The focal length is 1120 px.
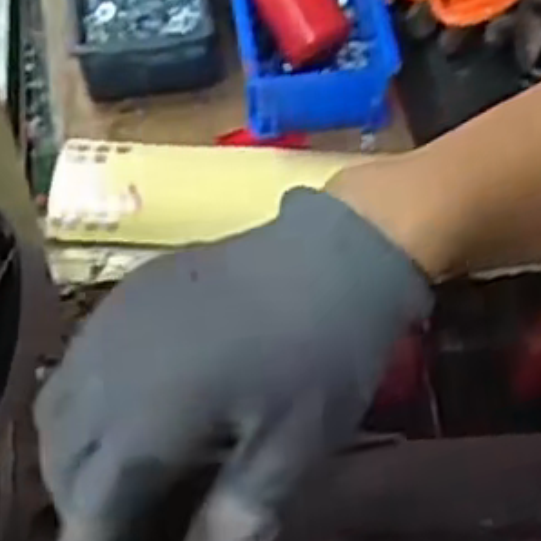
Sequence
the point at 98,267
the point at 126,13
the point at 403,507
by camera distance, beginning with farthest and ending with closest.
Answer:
the point at 126,13 > the point at 98,267 > the point at 403,507

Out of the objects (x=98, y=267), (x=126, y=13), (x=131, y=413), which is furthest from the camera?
(x=126, y=13)

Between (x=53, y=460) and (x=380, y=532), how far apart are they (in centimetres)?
22.8

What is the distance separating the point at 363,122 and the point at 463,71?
9.6 cm

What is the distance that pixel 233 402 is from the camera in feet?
1.034

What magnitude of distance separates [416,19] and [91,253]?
0.289m

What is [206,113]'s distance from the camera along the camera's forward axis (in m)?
0.787

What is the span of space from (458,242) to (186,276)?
8.7 centimetres

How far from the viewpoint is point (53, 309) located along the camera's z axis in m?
0.677

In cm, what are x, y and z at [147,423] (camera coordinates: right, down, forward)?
(-3.5, 4.4, 31.6)

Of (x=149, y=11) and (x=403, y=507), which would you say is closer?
(x=403, y=507)

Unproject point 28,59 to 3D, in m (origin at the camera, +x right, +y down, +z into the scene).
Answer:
(-0.171, -0.149, 0.794)

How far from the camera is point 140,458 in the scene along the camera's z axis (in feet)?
1.042

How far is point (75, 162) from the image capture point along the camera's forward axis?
72.4 centimetres

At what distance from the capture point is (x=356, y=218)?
34.1 cm

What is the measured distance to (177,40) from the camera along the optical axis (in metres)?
0.772

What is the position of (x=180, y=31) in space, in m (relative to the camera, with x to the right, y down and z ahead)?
(-0.062, -0.164, 0.777)

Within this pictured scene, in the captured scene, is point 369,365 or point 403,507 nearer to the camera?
point 369,365

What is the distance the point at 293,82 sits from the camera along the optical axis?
2.379 ft

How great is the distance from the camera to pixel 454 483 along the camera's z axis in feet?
1.774

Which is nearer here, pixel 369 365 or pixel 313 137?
pixel 369 365

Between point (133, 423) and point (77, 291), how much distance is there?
0.371m

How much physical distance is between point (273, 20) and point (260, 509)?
54.4 centimetres
